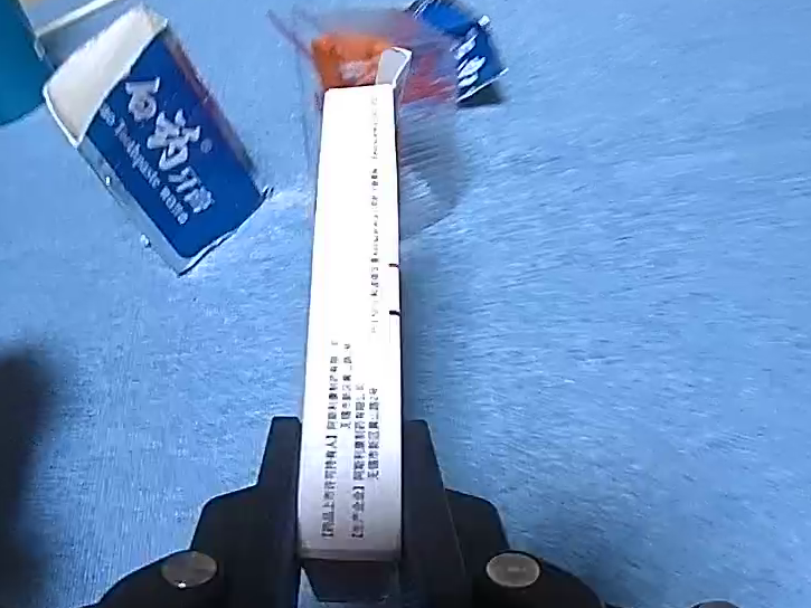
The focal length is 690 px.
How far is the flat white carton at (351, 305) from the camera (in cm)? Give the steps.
Real size ≈ 1.5 cm
Edge pixels: (309, 305), (400, 306)
Apparent size = √((400 - 309)² + (306 - 305)²) = 91 px
Distance = focal length × real size / apparent size = 690 × 1.5 / 91 = 11.4 cm
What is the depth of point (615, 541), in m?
0.160
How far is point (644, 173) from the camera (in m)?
0.250
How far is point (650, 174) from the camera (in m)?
0.249
